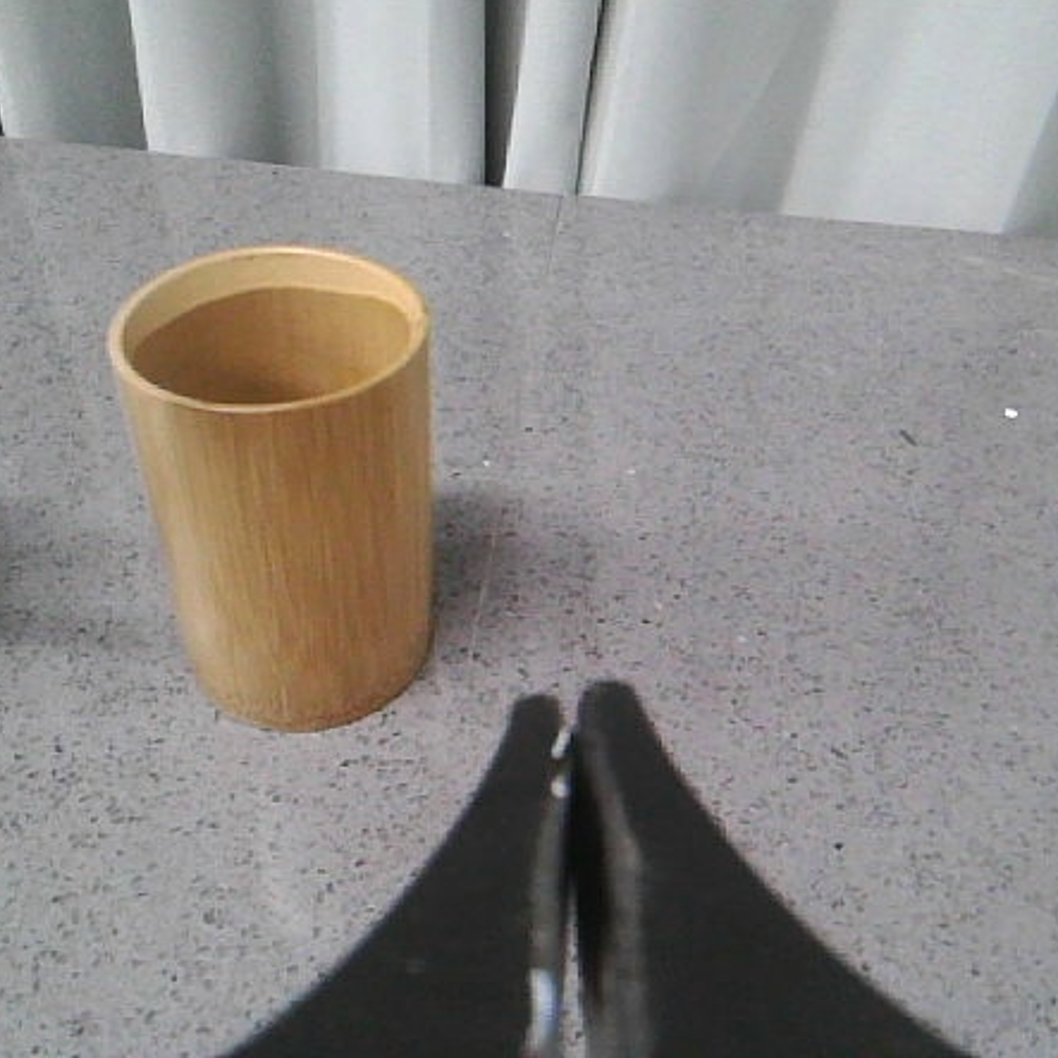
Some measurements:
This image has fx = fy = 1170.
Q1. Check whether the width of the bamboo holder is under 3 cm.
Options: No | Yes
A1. No

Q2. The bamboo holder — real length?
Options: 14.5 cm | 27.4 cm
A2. 14.5 cm

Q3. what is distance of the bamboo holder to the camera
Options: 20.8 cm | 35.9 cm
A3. 35.9 cm

